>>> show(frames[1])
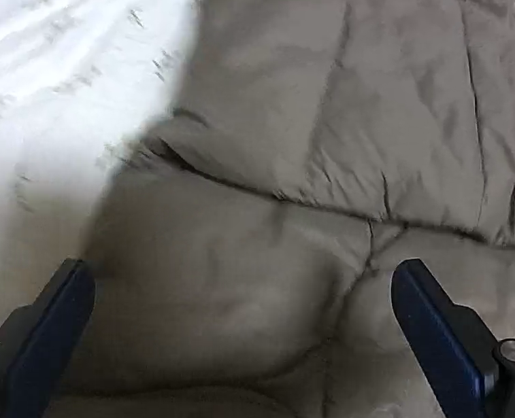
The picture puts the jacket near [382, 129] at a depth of 15.9 cm.
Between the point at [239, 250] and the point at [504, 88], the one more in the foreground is the point at [239, 250].
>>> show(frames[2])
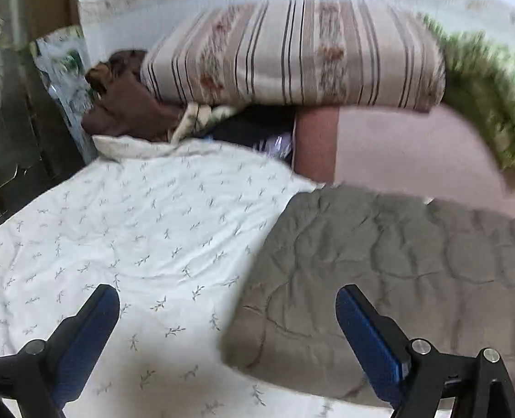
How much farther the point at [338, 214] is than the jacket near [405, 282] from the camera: 10.9 cm.
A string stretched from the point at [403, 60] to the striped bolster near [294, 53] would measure 24.0 cm.
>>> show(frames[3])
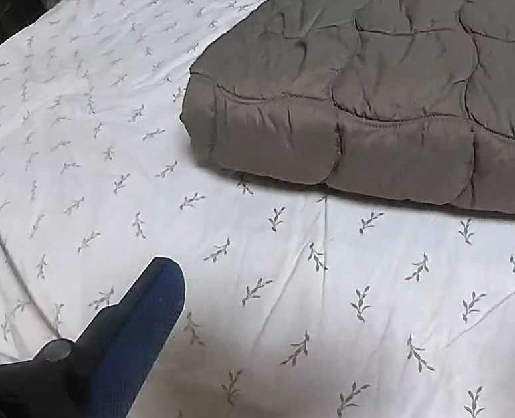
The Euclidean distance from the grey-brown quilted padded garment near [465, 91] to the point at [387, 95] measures 5.9 cm.
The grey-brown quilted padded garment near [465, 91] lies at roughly 26.0 cm from the camera.
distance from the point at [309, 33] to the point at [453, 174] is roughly 17.1 cm
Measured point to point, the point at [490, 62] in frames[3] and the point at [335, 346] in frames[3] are 24.0 cm apart.
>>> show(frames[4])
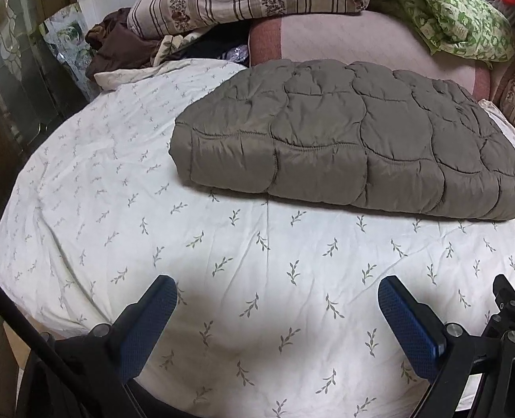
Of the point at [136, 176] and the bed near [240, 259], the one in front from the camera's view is the bed near [240, 259].
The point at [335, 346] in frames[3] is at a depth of 26.4 cm.
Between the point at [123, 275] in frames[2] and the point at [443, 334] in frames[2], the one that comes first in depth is the point at [443, 334] in frames[2].
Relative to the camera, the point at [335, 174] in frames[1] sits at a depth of 15.5 cm.
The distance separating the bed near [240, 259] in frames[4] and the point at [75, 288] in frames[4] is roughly 21.7 cm.
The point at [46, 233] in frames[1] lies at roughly 17.0 cm from the camera.
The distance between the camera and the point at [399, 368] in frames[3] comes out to 24.4 cm.
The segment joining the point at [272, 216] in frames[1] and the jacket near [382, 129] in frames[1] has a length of 5.5 cm.
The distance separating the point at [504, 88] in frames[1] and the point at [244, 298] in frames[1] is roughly 17.0 cm.
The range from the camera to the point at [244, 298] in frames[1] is 14.2 cm.
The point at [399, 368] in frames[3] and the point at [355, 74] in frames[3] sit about 20.9 cm from each other.
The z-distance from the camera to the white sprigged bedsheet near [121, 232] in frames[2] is 46.3 cm.
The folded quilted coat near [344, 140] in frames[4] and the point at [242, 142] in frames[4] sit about 10.6 cm from each other.
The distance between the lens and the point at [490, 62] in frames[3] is 26.4 cm.
